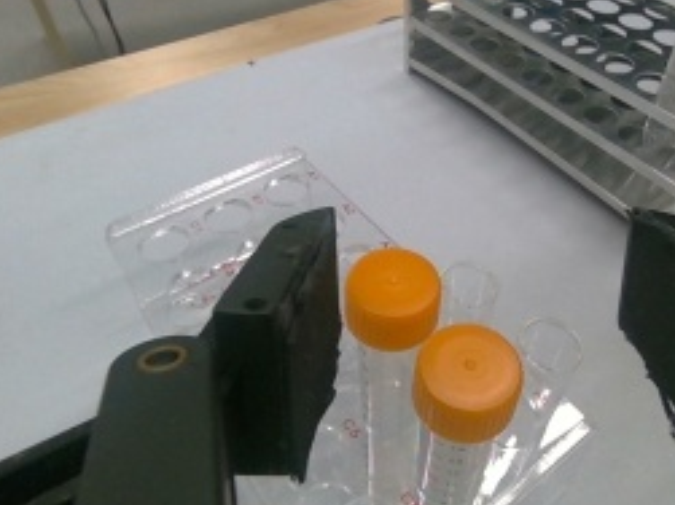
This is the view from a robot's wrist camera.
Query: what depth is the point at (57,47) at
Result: 1.549 metres.
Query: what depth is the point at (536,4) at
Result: 0.320 metres.
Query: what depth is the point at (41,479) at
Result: 0.069 metres.
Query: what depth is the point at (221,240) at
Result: 0.210 metres.
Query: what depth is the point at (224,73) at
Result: 0.423 metres.
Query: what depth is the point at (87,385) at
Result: 0.255 metres.
